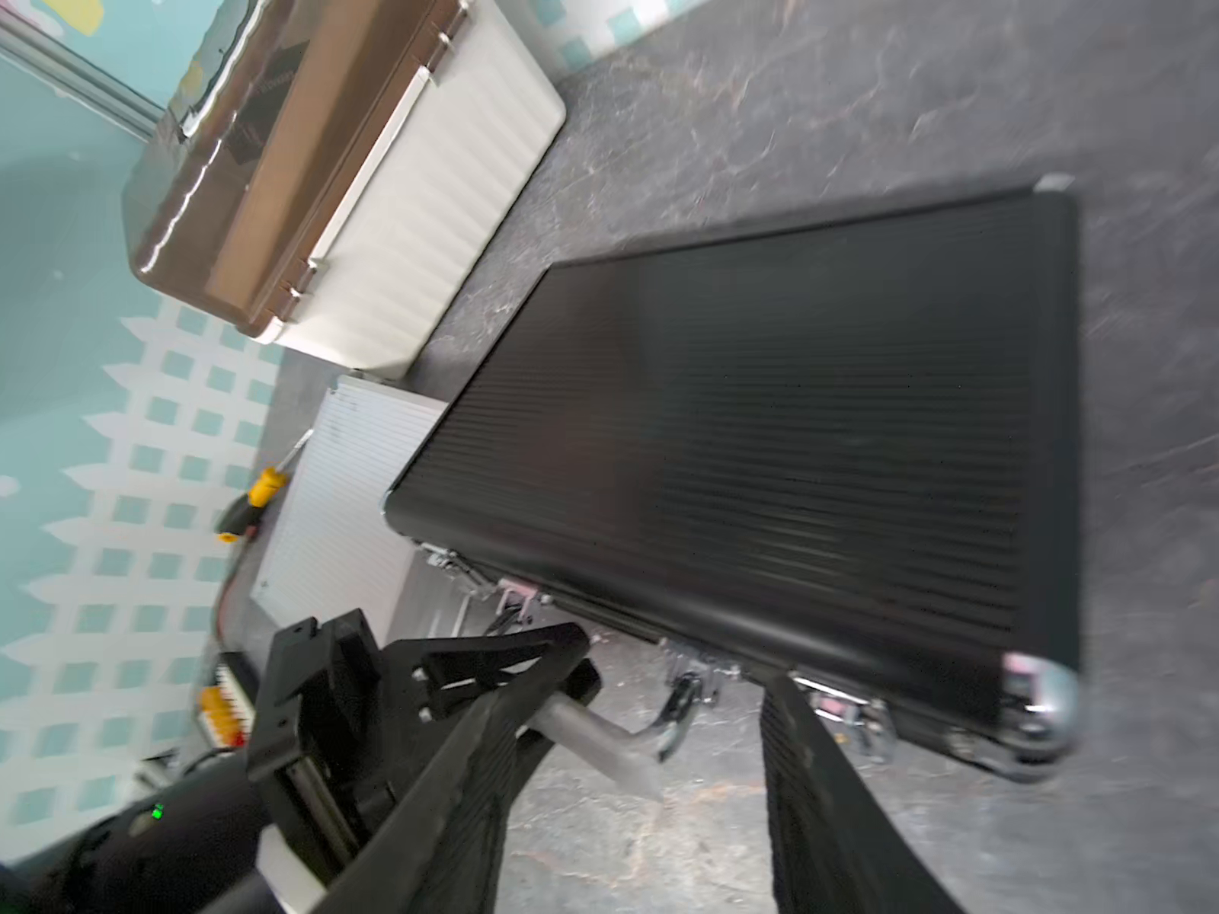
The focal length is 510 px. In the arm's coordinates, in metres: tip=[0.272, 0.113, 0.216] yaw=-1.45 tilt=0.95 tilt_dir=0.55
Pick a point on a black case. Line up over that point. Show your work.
Black case: at (761, 445)
Going straight down, the gripper lands at: (831, 687)
Offset right in the image ≈ 0.004 m
Offset up in the image ≈ 0.085 m
Image right, in the arm's axes = (cos(yaw), sin(yaw)) = (cos(-1.45), sin(-1.45)) = (0.121, -0.993)
Image up, in the arm's axes = (-sin(yaw), cos(yaw)) = (0.993, 0.121)
Move = offset right × image right + offset up × image up = 0.004 × (0.121, -0.993) + 0.085 × (0.993, 0.121) = (0.085, 0.006) m
Goal = tip + move = (0.272, 0.113) + (0.085, 0.006) = (0.357, 0.119) m
Length of the move = √(0.085² + 0.006²) = 0.085 m
Lined up to begin with (within 0.02 m)? 0.085 ≥ 0.02, so no
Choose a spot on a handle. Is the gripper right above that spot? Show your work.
Handle: at (679, 705)
Going straight down, the gripper lands at: (831, 687)
Offset right in the image ≈ -0.028 m
Offset up in the image ≈ -0.002 m
Image right, in the arm's axes = (cos(yaw), sin(yaw)) = (cos(-1.45), sin(-1.45)) = (0.121, -0.993)
Image up, in the arm's axes = (-sin(yaw), cos(yaw)) = (0.993, 0.121)
Move = offset right × image right + offset up × image up = -0.028 × (0.121, -0.993) + (-0.002) × (0.993, 0.121) = (-0.005, 0.028) m
Goal = tip + move = (0.272, 0.113) + (-0.005, 0.028) = (0.267, 0.141) m
Length of the move = √((-0.005)² + 0.028²) = 0.028 m
Lined up (within 0.02 m)? 0.028 ≥ 0.02, so no
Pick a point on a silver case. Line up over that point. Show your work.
Silver case: at (334, 515)
Going straight down, the gripper lands at: (831, 687)
Offset right in the image ≈ -0.370 m
Offset up in the image ≈ 0.111 m
Image right, in the arm's axes = (cos(yaw), sin(yaw)) = (cos(-1.45), sin(-1.45)) = (0.121, -0.993)
Image up, in the arm's axes = (-sin(yaw), cos(yaw)) = (0.993, 0.121)
Move = offset right × image right + offset up × image up = -0.370 × (0.121, -0.993) + 0.111 × (0.993, 0.121) = (0.065, 0.381) m
Goal = tip + move = (0.272, 0.113) + (0.065, 0.381) = (0.337, 0.494) m
Length of the move = √(0.065² + 0.381²) = 0.387 m
Lined up to begin with (within 0.02 m)? 0.387 ≥ 0.02, so no
